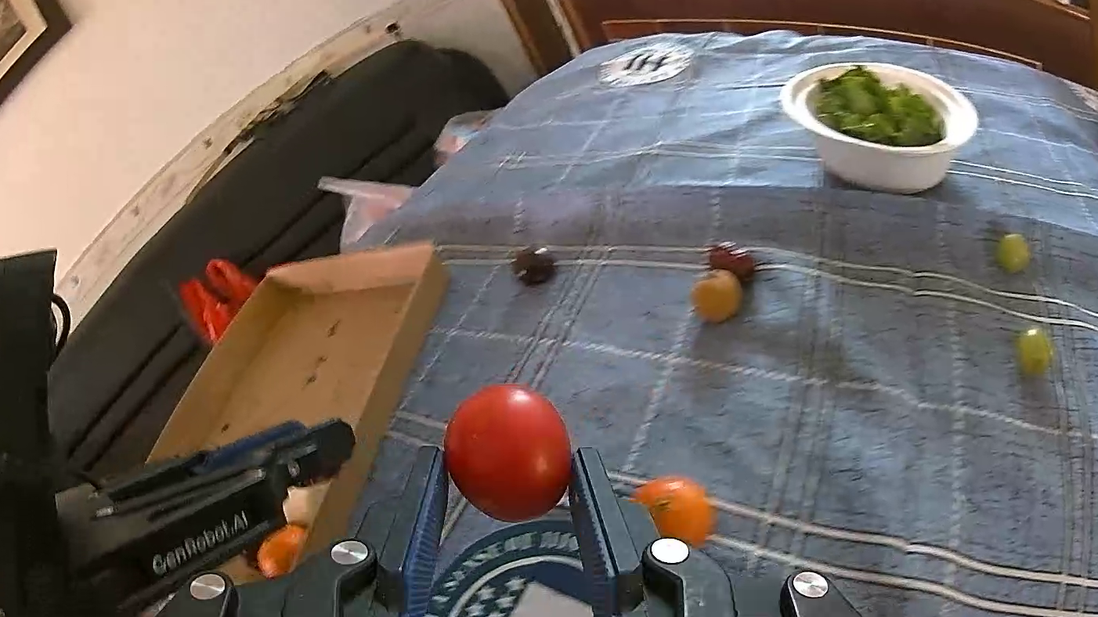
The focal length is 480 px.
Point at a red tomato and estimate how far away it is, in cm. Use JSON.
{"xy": [507, 446], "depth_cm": 10.6}
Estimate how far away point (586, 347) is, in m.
0.27
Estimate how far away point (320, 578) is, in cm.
6.9
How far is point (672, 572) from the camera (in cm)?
7.1
